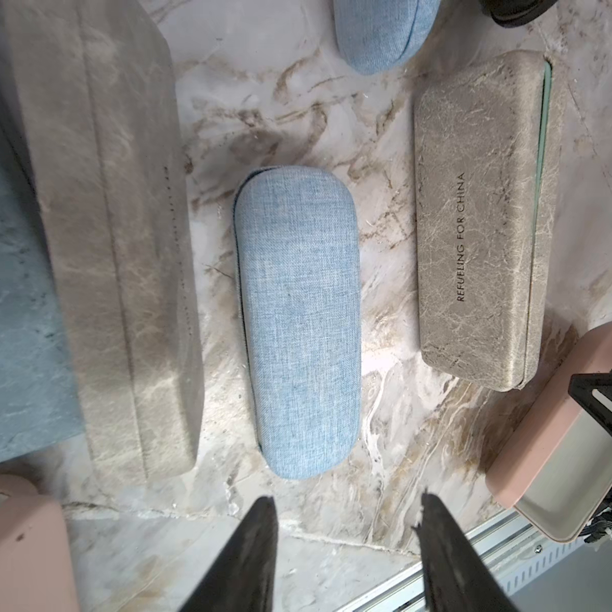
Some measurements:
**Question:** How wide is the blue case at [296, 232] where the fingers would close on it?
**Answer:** 2.2 inches

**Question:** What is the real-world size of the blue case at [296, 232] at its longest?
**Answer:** 6.1 inches

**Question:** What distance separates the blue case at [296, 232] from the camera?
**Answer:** 6.1 inches

